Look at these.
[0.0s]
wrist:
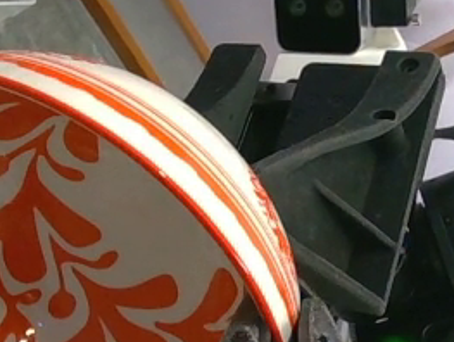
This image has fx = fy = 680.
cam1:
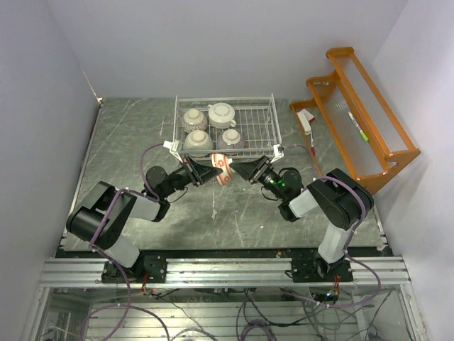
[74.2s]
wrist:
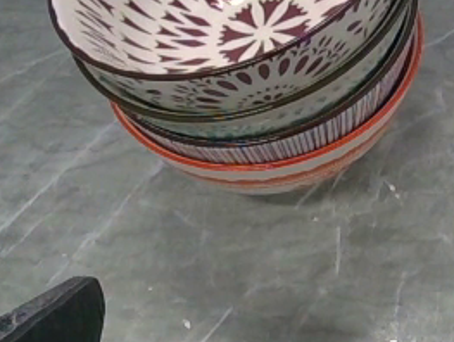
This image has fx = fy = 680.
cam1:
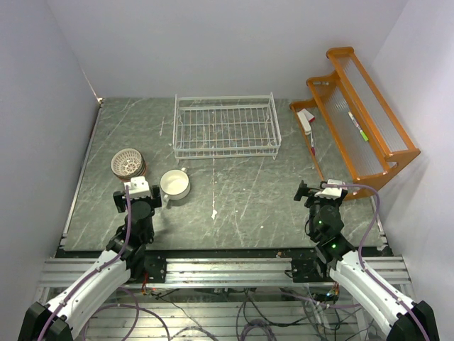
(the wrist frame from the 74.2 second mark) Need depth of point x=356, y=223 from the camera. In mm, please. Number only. 263
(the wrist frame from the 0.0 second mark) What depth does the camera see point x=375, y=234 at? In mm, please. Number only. 220
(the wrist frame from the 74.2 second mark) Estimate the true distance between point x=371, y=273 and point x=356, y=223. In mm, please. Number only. 23
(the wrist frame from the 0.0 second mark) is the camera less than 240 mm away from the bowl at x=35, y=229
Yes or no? Yes
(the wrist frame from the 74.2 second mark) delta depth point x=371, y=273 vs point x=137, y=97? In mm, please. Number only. 52
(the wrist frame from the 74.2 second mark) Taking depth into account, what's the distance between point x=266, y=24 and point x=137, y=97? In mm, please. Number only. 69
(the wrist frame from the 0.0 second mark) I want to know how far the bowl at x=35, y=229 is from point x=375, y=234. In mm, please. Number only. 107
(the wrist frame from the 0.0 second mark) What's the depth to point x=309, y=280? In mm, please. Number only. 200
